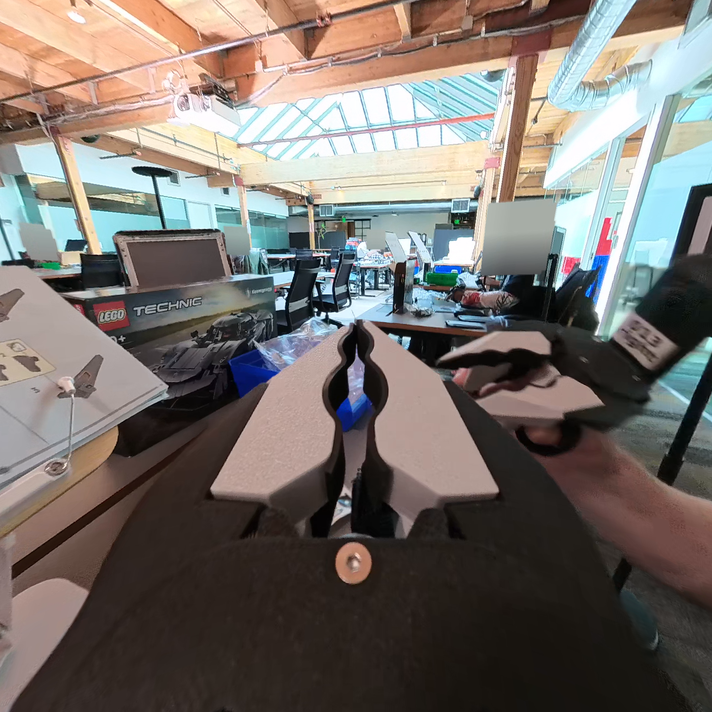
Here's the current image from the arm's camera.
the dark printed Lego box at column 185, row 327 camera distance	53.7cm
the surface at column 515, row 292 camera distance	188.1cm
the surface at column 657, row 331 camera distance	21.1cm
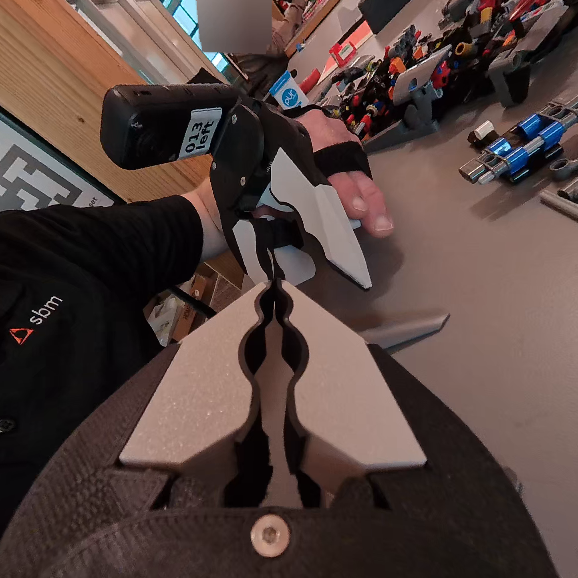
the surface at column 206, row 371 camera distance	8.2cm
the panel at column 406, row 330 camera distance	17.8cm
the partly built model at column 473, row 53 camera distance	27.1cm
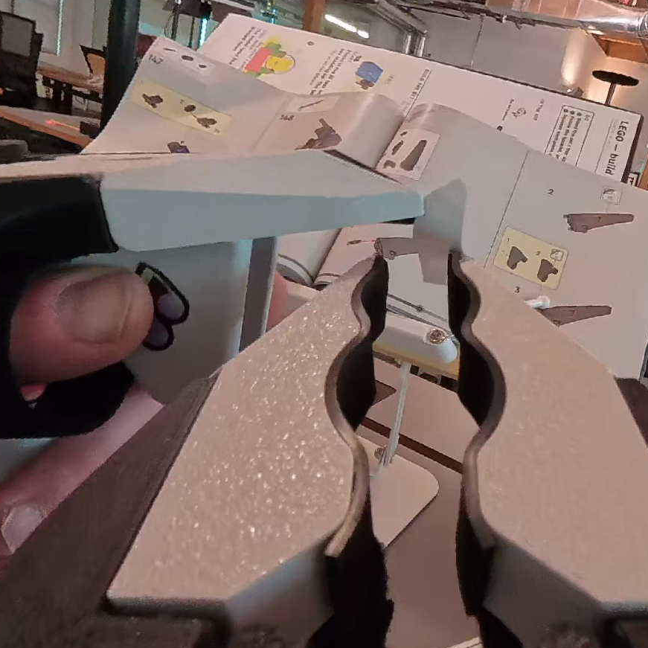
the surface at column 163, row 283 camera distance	14.0cm
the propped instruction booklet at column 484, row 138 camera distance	49.0cm
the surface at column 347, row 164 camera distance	13.3cm
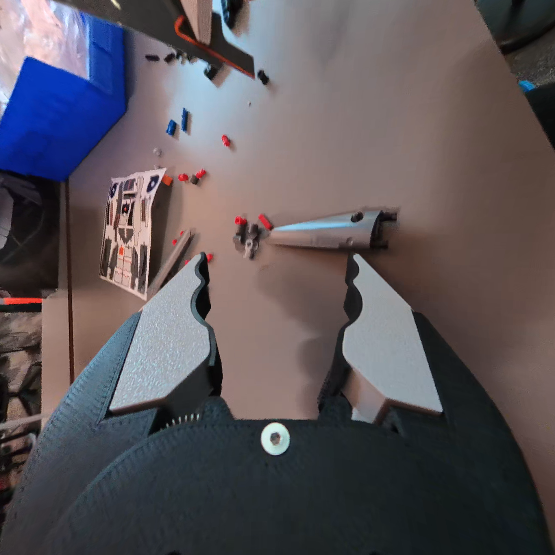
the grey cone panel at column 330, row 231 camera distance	14.7cm
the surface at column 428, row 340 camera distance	7.6cm
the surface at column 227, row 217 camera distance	21.6cm
